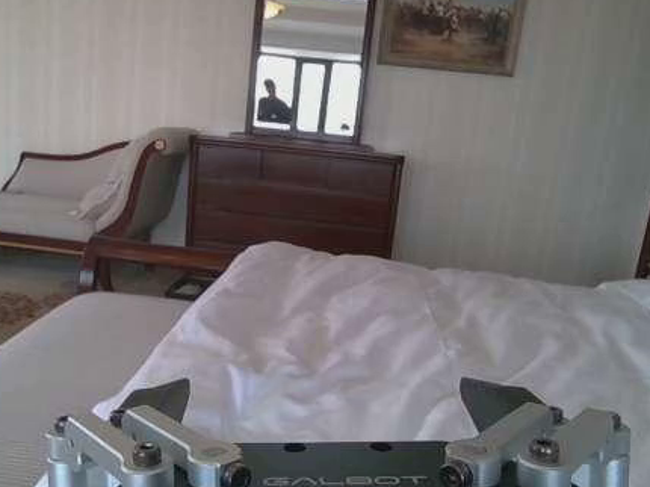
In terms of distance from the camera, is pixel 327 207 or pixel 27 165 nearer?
pixel 327 207

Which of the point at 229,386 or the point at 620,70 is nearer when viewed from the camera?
the point at 229,386

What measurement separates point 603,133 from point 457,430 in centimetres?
334.9

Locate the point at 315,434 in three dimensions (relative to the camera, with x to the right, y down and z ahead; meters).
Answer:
(-0.013, 0.245, 0.757)

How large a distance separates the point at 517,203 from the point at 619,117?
0.758 metres

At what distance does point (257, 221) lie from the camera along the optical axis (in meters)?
3.277

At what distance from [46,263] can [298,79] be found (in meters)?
1.872

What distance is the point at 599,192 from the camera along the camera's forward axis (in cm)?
370.9

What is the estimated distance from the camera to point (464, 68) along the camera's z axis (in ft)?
11.738

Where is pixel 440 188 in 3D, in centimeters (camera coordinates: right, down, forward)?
(71.0, -33.8, 372.5)

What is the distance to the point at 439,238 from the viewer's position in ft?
12.407

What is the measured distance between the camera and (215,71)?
11.830 feet

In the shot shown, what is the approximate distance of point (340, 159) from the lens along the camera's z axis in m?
3.213

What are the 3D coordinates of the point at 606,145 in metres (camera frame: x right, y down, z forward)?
(1.685, -0.582, 3.655)

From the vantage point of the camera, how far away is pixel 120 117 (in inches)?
144.28

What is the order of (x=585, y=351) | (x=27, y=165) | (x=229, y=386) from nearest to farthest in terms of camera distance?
1. (x=229, y=386)
2. (x=585, y=351)
3. (x=27, y=165)

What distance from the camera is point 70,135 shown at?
3.686 metres

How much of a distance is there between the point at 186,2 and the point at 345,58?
3.299 feet

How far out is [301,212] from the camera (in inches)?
128.50

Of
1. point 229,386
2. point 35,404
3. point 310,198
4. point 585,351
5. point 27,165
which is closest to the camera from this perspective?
point 229,386

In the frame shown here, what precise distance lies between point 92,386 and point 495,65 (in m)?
3.120

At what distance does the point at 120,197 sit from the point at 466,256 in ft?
6.942

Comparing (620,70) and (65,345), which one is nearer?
(65,345)
